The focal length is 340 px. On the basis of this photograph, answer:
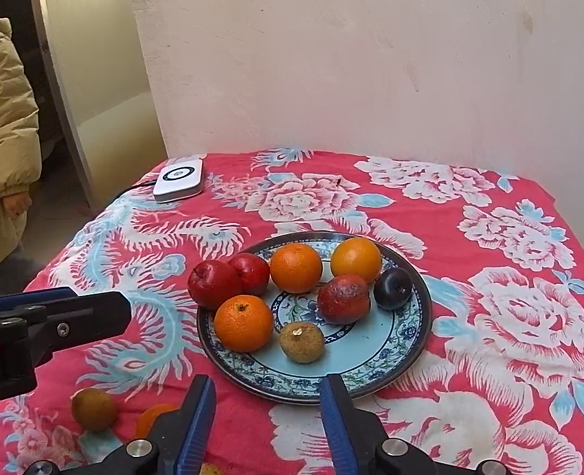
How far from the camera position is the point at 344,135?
439 millimetres

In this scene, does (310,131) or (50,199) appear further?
(50,199)

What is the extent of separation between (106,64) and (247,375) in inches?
66.47

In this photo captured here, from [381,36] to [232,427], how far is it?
42.6 cm

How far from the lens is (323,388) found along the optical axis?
0.108 meters

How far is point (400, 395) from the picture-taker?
162 mm

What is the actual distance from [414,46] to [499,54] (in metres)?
0.111

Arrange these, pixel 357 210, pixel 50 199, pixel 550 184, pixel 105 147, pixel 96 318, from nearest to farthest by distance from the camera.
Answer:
pixel 96 318
pixel 357 210
pixel 550 184
pixel 105 147
pixel 50 199

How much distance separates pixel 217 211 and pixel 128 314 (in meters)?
0.225

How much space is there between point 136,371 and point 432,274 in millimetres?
221

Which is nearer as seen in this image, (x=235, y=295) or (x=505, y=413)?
(x=505, y=413)

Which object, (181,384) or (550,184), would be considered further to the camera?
(550,184)

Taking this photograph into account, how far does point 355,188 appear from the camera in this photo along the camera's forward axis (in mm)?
374

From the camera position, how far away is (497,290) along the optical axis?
0.224 meters

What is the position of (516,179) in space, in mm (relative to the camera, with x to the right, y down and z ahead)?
(308, -94, 391)

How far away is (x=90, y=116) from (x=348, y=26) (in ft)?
4.519

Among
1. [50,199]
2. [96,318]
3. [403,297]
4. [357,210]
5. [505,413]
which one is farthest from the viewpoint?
[50,199]

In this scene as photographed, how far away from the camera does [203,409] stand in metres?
0.093

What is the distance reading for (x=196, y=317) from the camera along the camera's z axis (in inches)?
7.93

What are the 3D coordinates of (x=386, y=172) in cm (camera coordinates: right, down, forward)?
(11.6, -8.3, 40.6)

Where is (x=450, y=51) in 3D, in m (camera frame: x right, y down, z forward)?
(0.194, -0.237, 0.341)

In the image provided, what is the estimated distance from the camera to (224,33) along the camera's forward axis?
39.1 cm

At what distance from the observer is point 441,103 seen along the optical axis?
0.382 m
